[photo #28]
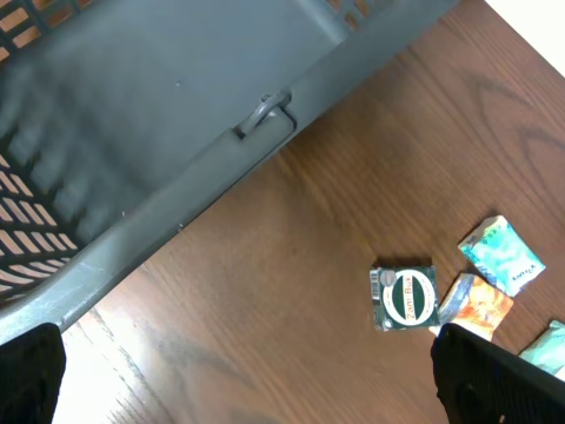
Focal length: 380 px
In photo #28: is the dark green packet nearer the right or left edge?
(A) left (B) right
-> (B) right
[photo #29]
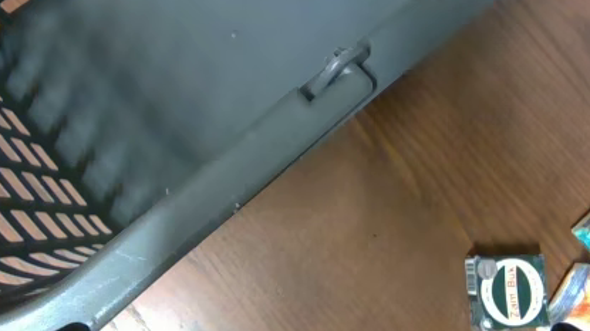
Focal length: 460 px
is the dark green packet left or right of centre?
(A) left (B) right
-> (B) right
